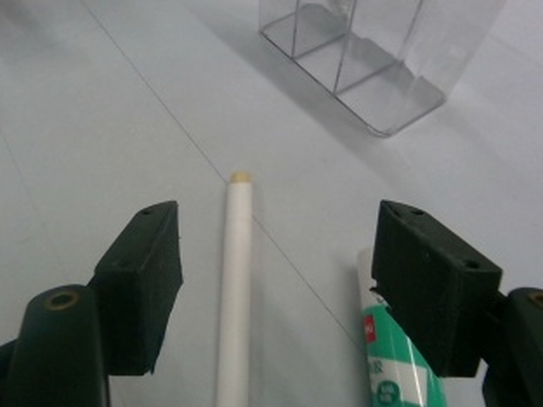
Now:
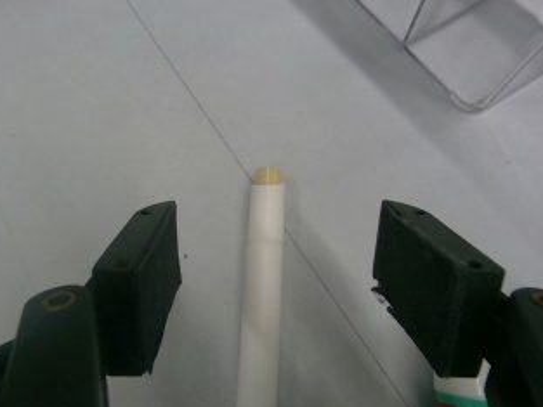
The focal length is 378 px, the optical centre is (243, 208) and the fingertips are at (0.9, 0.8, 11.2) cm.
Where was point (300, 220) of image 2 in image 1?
[265, 210]
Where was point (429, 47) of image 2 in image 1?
[351, 96]
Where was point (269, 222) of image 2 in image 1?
[241, 208]
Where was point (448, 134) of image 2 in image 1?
[367, 152]
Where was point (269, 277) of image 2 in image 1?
[243, 246]
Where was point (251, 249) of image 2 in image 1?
[228, 229]
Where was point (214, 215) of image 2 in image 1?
[200, 209]
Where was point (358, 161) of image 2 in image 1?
[305, 171]
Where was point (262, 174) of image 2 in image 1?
[235, 176]
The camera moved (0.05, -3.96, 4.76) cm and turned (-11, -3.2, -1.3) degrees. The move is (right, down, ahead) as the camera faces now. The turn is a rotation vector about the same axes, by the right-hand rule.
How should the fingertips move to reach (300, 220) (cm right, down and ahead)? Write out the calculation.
In image 1: (265, 210)
Lens distortion: small
Without the rotation = (265, 210) rotated by (11, 3.2, 1.3) degrees = (288, 137)
Shift in y = 137 - 220 = -83 px
Pixels from centre = 137 - 208 = -71 px
Depth = (focal length × move down - pixels from centre × move ahead) / shift = (378 × (-3.96) - (-71) × 4.76) / (-83) = (-1496.88 - (-337.96)) / (-83) = -1158.92 / (-83) = 14.0 cm
Right of the camera = (x - centre x) × depth / focal length = (300 - 243) × 14.0 / 378 = 2.1 cm
Down from the camera = (y - centre y) × depth / focal length = (220 - 208) × 14.0 / 378 = 0.4 cm
Offset = (right, down, depth) - fingertips = (2.1, 0.4, 14.0) - (0.9, 0.8, 11.2) = (1.2, -0.4, 2.8) cm
Between the fingers? no
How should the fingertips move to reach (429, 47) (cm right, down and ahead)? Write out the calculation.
In image 1: (351, 96)
Lens distortion: small
Without the rotation = (351, 96) rotated by (11, 3.2, 1.3) degrees = (388, 11)
Shift in x = 388 - 429 = -41 px
Pixels from centre = 388 - 243 = 145 px
Depth = (focal length × move right - pixels from centre × move ahead) / shift = (378 × 0.05 - 145 × 4.76) / (-41) = (18.9 - 690.2) / (-41) = -671.3 / (-41) = 16.4 cm
Right of the camera ≈ 8.2 cm
Down from the camera ≈ -7.1 cm
Offset = (right, down, depth) - fingertips = (8.2, -7.1, 16.4) - (0.9, 0.8, 11.2) = (7.3, -7.9, 5.2) cm
Between the fingers? no
